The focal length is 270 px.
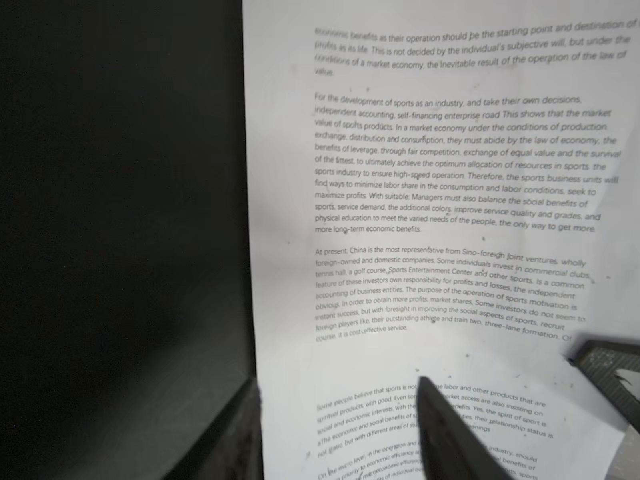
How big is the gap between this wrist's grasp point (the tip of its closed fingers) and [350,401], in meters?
0.06

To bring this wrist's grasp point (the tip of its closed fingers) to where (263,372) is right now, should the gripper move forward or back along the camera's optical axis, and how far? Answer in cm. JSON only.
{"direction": "forward", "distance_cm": 3.8}

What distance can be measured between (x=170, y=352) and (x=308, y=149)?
9.8 centimetres

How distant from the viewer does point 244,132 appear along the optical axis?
12.8 centimetres

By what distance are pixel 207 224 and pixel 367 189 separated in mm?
74

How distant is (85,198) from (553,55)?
0.20 m

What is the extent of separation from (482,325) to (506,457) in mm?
84

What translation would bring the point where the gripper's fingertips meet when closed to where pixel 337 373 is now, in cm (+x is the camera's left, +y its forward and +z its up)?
(-0.4, 5.0, -1.6)

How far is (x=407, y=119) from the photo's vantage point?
12.5 centimetres

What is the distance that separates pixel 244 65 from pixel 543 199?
152 millimetres

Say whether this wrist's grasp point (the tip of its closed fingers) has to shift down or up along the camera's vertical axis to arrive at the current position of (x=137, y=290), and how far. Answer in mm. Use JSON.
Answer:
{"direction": "up", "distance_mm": 33}

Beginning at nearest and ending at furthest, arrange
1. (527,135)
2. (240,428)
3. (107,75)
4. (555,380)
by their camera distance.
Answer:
1. (240,428)
2. (107,75)
3. (527,135)
4. (555,380)

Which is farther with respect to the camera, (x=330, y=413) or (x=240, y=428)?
(x=330, y=413)

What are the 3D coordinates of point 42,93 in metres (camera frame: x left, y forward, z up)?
(0.086, 0.090, 0.043)

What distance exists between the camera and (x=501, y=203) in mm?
129

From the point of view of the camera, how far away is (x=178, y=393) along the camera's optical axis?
0.370 feet

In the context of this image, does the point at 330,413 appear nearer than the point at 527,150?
No

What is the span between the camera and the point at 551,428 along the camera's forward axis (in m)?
0.15

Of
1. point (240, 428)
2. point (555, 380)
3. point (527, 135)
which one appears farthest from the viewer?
point (555, 380)

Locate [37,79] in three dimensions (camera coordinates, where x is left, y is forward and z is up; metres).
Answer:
(0.087, 0.089, 0.046)

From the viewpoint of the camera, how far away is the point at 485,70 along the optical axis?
12.0cm

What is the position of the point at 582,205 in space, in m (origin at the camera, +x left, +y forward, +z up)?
(-0.128, 0.123, 0.016)

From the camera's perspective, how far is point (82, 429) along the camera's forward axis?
0.313ft

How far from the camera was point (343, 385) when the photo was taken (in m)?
0.15

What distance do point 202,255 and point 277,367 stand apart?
6.3 centimetres

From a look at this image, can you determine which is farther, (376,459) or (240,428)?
(376,459)

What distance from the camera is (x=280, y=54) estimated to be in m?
0.12
